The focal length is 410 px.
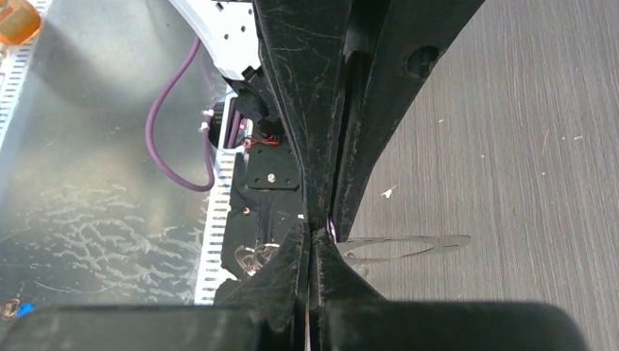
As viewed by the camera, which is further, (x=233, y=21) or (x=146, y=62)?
(x=146, y=62)

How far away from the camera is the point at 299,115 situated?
0.362ft

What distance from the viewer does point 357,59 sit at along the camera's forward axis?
10.3 cm

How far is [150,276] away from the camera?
1.662 feet

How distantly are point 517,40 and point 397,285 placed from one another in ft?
1.23

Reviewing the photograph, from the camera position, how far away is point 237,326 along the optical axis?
0.118 ft

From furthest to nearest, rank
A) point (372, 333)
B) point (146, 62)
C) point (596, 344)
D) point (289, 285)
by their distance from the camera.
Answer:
point (146, 62)
point (596, 344)
point (289, 285)
point (372, 333)

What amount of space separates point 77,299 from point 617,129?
2.312ft

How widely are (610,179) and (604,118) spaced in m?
0.08

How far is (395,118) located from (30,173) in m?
0.63

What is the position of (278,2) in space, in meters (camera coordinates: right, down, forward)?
(-0.006, -0.035, 0.082)

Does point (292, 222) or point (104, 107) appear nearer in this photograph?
point (292, 222)

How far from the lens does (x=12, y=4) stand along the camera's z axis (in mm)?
623

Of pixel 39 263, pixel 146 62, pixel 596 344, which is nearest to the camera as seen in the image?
pixel 596 344

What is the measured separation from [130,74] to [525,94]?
563 millimetres

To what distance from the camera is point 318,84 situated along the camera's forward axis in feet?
0.34

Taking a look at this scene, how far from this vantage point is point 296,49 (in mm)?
93

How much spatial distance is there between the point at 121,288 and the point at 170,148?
0.633 feet

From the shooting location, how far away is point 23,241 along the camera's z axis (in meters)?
0.55

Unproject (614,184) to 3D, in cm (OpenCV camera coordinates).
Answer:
(36.1, 1.1, 47.0)

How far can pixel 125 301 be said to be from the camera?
49.9cm

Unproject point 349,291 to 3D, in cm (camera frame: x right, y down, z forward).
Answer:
(0.8, 2.5, 8.6)

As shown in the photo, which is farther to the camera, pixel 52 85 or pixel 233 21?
pixel 52 85
